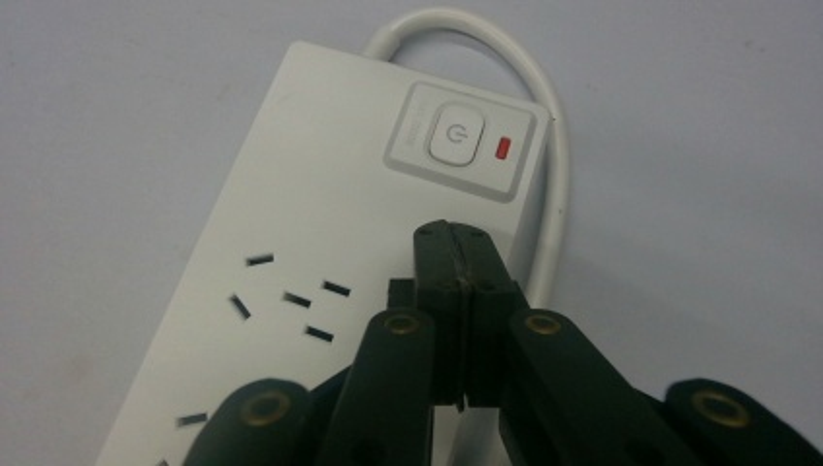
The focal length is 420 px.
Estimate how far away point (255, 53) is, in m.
0.162
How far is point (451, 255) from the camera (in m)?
0.085
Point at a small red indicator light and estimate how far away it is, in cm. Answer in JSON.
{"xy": [503, 144], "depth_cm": 11.9}
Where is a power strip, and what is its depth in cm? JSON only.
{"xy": [387, 150], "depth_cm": 12.2}
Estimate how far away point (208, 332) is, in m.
0.113
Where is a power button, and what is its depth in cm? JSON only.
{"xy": [459, 129], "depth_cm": 12.0}
